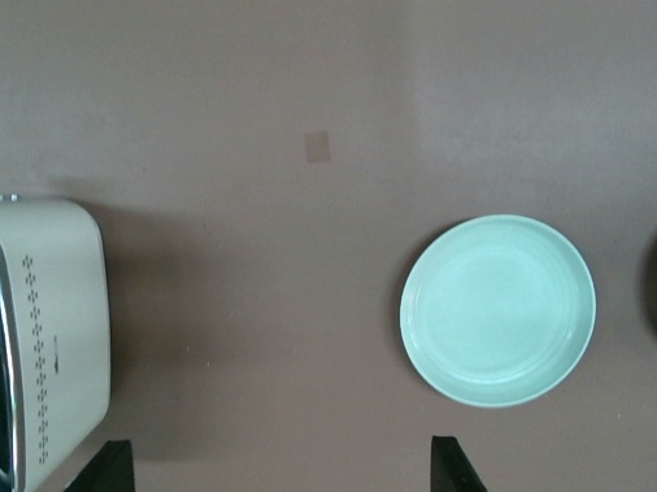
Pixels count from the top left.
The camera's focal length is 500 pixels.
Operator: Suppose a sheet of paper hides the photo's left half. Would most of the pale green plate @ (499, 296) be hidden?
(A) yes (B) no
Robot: (B) no
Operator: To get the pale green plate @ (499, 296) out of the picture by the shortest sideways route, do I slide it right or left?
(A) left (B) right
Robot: (B) right
